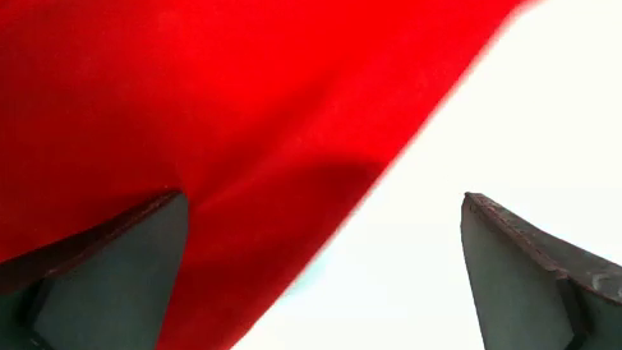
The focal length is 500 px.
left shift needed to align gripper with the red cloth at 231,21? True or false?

true

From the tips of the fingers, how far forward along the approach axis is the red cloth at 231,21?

2.6 cm

